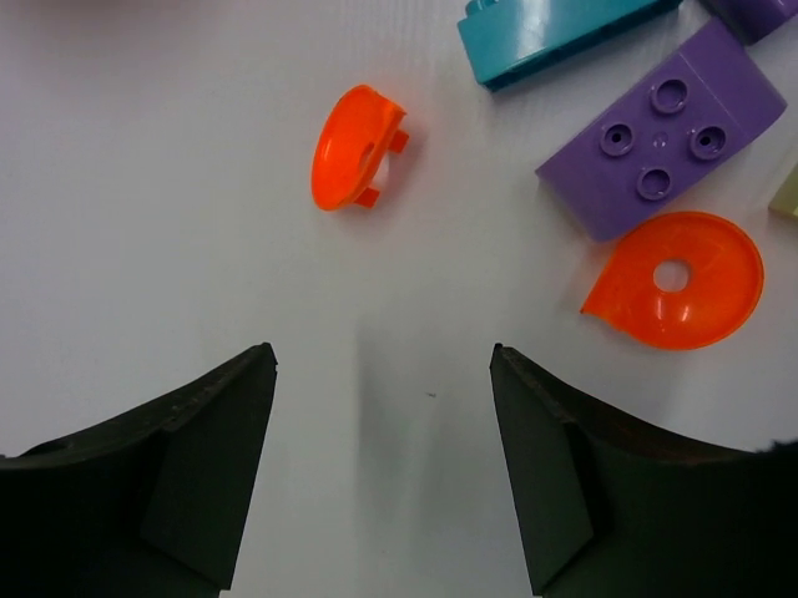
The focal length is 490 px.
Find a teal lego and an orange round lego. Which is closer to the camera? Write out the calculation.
Teal lego: pixel (514, 37), depth ≈ 14.2 cm
Orange round lego: pixel (696, 317), depth ≈ 16.8 cm
Compare the depths: 14.2 < 16.8
Closer to the camera: teal lego
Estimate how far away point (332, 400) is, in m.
0.24
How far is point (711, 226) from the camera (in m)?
0.15
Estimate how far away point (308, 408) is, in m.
0.24
